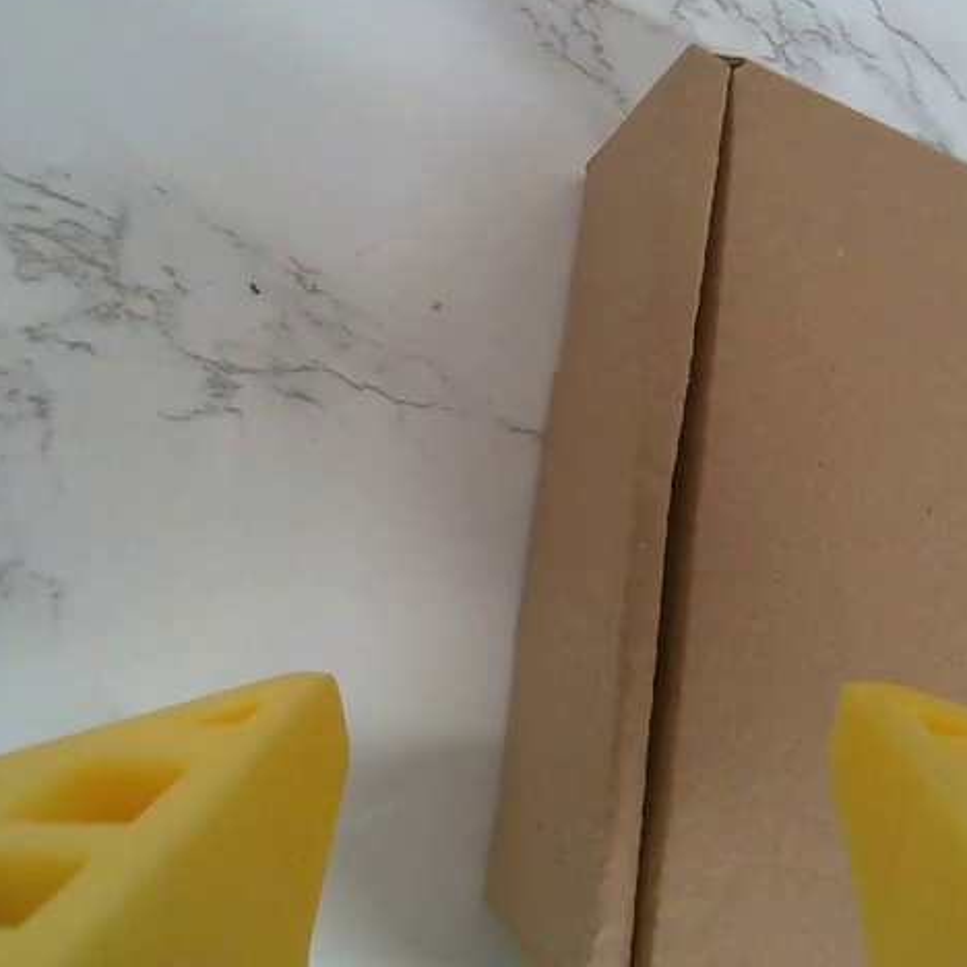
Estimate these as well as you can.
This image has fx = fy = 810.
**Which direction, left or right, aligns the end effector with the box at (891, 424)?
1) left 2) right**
2) right

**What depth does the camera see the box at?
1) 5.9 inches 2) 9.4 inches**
1) 5.9 inches

